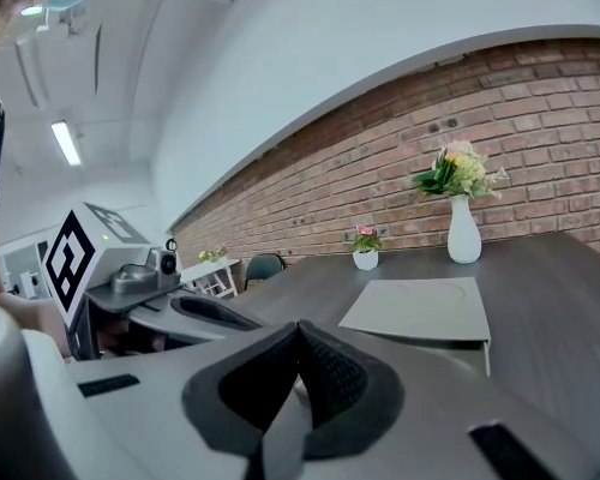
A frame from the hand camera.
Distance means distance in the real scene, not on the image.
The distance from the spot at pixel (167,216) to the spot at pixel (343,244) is 2.900 metres.
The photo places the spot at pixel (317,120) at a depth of 0.770 metres.
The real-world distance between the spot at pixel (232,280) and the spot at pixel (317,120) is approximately 1.519 metres.
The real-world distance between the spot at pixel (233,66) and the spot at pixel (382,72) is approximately 0.966 metres.
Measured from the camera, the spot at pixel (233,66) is 0.832 metres away.
